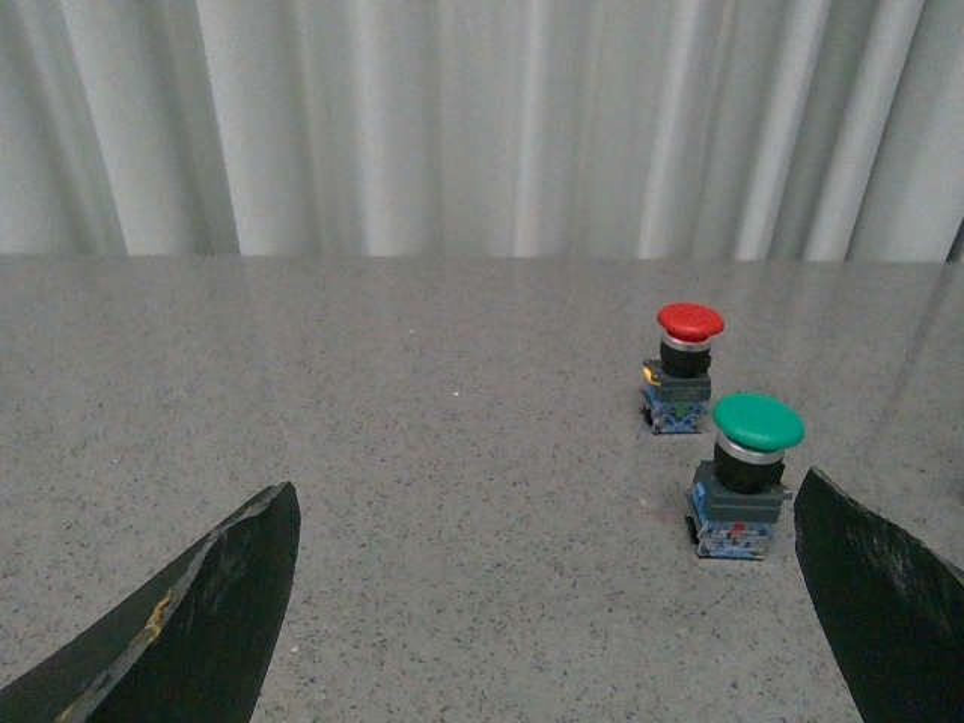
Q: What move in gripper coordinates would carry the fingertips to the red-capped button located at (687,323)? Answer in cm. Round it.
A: Right: 11 cm / down: 8 cm / forward: 23 cm
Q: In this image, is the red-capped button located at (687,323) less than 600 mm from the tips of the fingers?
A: Yes
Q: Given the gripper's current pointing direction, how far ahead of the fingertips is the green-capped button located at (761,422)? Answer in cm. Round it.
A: 14 cm
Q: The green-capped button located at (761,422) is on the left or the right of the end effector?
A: Right
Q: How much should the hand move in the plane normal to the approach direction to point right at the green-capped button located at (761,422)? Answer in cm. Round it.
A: Right: 11 cm / down: 8 cm
